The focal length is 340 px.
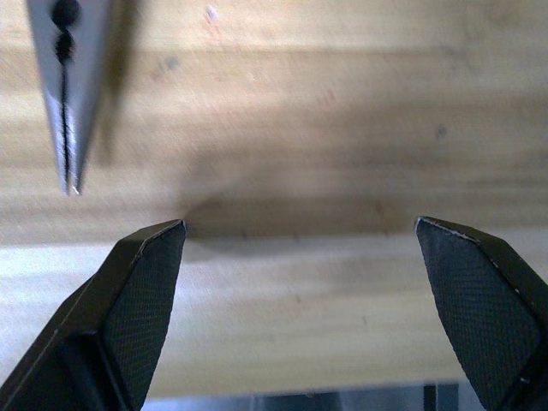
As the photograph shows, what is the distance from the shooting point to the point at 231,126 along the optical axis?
102 millimetres

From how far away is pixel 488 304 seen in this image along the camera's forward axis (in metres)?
0.070

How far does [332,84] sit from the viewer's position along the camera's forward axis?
0.337ft

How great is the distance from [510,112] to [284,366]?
120 mm

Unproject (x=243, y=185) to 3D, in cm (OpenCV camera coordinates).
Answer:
(-0.8, -0.6, 10.6)

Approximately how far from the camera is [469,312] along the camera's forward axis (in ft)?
0.251

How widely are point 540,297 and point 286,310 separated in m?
0.074

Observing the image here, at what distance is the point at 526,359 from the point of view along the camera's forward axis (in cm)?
6.1

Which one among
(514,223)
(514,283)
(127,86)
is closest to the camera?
(514,283)

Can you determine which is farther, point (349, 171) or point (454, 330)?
point (349, 171)

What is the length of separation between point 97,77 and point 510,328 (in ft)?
0.359

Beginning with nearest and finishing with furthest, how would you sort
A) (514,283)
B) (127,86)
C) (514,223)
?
(514,283), (127,86), (514,223)

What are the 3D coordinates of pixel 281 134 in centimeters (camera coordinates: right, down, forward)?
(0.4, -2.2, 10.4)

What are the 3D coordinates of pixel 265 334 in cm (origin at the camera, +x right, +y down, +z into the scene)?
(-0.1, 4.6, 12.0)

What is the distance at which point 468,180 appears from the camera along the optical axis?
0.113 meters

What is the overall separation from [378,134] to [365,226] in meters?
0.030

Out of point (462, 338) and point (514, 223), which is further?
point (514, 223)

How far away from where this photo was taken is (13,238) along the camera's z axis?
4.14 inches

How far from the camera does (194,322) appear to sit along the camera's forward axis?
0.116 meters

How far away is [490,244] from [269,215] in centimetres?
6.1

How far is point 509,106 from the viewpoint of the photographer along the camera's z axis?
0.360ft

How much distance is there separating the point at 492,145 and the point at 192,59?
10.1 centimetres
